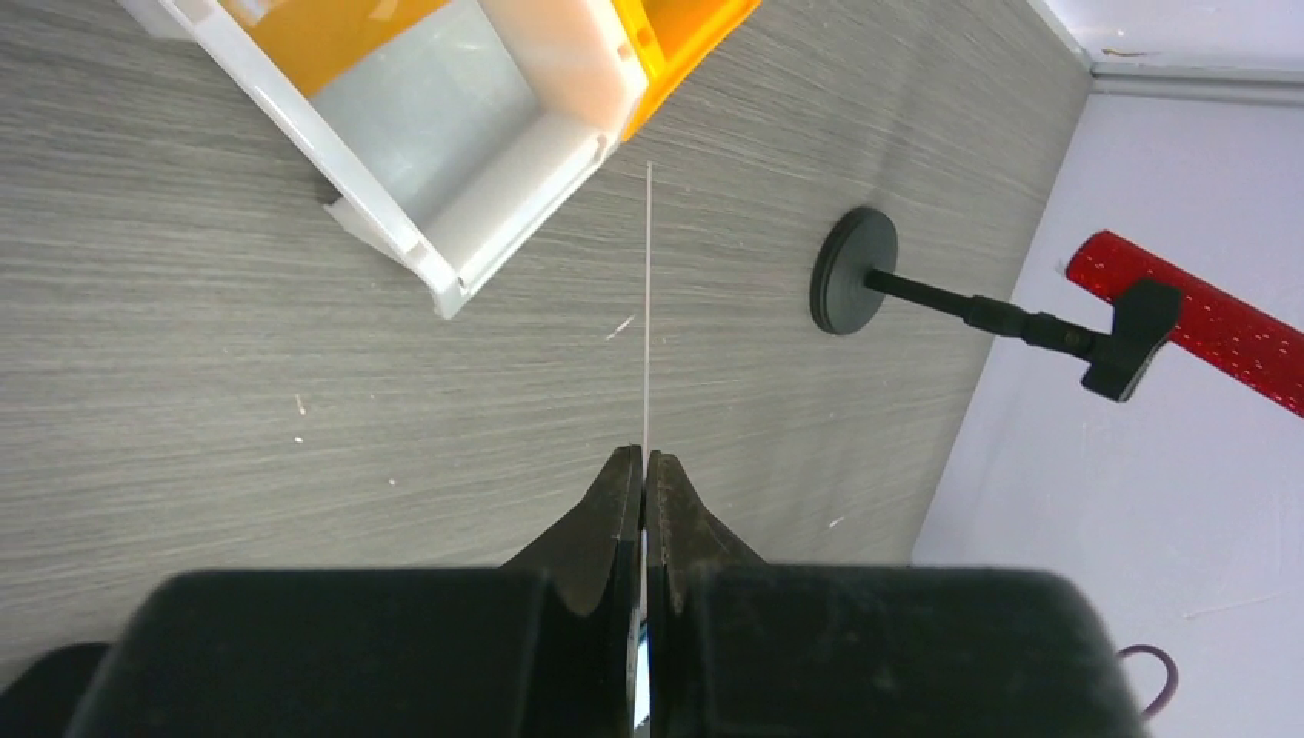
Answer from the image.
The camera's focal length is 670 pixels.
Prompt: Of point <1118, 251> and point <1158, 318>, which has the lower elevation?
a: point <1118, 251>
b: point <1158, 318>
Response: a

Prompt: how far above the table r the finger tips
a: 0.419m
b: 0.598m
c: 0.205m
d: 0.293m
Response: c

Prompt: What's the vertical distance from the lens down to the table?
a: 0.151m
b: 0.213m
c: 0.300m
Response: c

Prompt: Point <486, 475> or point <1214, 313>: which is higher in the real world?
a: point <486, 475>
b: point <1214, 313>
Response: b

